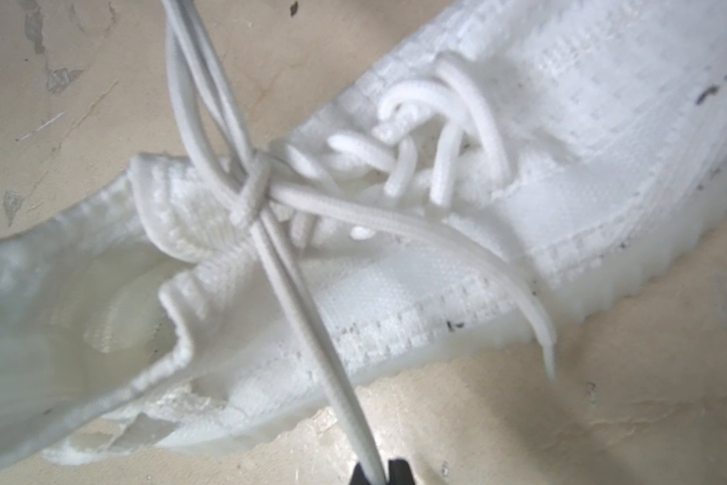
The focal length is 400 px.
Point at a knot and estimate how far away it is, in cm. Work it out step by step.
Location: (253, 193)
Edge pixels: (237, 227), (269, 159)
Apparent span = √((269 - 237)² + (227 - 159)²) = 75 px
Real span ≈ 1.5 cm
Distance from the camera = focal length · real span / apparent span = 400 · 1.5 / 75 = 8.0 cm
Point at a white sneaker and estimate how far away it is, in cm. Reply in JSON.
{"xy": [650, 42], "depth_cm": 9.0}
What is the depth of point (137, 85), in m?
0.189
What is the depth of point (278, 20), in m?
0.163
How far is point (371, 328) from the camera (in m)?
0.104
